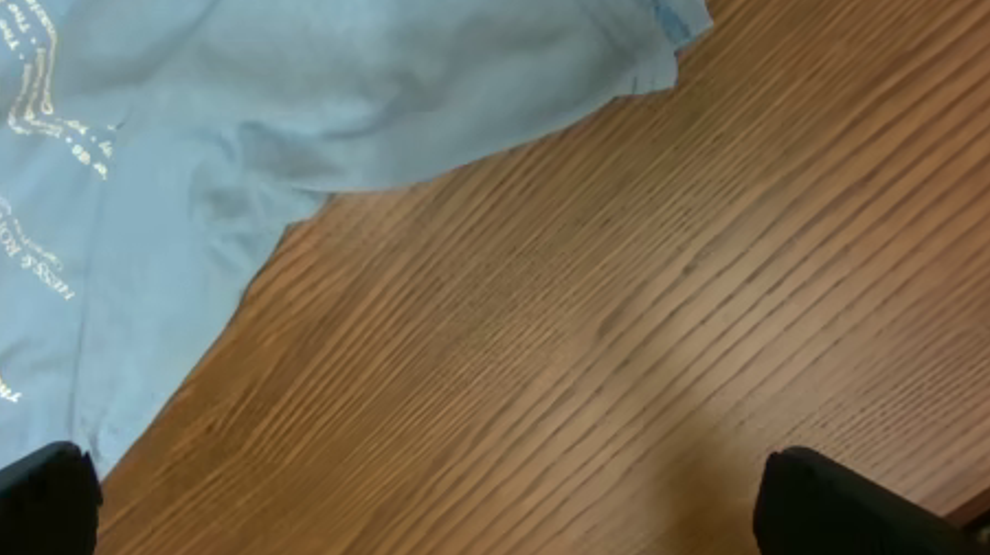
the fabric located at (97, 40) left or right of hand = Left
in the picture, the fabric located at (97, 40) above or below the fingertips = Above
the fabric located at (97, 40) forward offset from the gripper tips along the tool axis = 221mm
